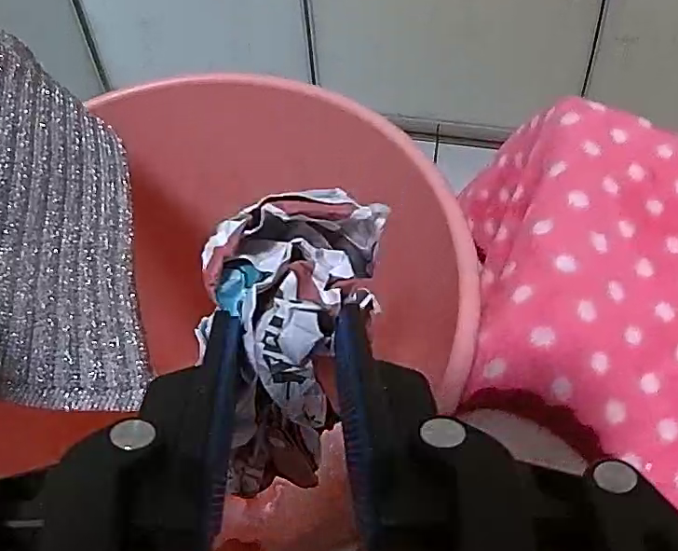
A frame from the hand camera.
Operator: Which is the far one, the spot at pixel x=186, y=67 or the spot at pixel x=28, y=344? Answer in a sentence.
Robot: Of the pair the spot at pixel x=186, y=67 and the spot at pixel x=28, y=344, the one farther out is the spot at pixel x=186, y=67.
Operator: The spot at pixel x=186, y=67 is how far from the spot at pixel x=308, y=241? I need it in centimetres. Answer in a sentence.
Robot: From the spot at pixel x=308, y=241 to the spot at pixel x=186, y=67 it is 80.3 cm.
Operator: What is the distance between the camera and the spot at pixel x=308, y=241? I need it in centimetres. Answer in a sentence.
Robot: In this image, the depth of the spot at pixel x=308, y=241 is roughly 13.5 cm.
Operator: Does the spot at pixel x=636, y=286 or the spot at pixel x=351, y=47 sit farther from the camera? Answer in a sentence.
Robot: In terms of distance to the camera, between the spot at pixel x=636, y=286 and the spot at pixel x=351, y=47 the larger belongs to the spot at pixel x=351, y=47.
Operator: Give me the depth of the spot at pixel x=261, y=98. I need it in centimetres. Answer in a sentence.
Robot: The estimated depth of the spot at pixel x=261, y=98 from the camera is 25.0 cm.
